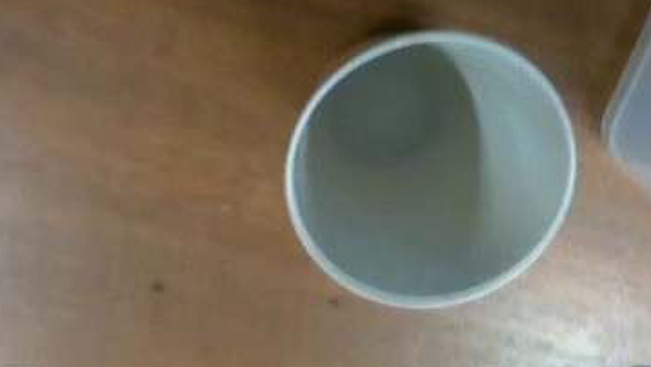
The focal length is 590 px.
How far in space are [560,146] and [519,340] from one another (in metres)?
0.145

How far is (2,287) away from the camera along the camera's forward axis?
0.251 m

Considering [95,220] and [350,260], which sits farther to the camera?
[95,220]

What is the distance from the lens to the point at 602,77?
0.231 m

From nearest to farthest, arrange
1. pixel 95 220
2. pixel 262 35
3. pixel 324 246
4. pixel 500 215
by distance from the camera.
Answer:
pixel 324 246, pixel 500 215, pixel 262 35, pixel 95 220

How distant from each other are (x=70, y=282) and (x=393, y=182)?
0.143 meters

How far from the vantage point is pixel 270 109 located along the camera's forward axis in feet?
0.755

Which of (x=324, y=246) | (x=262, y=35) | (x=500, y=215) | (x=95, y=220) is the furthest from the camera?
(x=95, y=220)

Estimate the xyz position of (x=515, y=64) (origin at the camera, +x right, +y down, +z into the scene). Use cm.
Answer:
(4.7, -2.9, 14.6)

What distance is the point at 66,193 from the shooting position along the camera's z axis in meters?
0.238

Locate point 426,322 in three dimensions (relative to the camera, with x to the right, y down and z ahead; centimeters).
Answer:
(4.6, 6.3, 26.6)

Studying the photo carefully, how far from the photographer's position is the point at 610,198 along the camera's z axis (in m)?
0.249

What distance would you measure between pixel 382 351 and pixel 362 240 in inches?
4.01

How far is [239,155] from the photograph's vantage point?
0.236 metres

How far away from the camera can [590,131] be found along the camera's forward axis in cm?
23.9

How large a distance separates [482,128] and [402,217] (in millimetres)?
45

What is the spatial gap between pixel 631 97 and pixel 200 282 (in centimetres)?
19.3

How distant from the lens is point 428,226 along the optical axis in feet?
0.665

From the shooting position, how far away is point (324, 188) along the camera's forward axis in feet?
0.697

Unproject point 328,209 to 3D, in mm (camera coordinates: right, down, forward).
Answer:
(1, 9, 197)

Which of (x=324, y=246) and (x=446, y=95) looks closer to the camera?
(x=324, y=246)

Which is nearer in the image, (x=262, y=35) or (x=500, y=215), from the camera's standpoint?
(x=500, y=215)

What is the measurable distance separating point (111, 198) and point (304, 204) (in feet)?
0.358
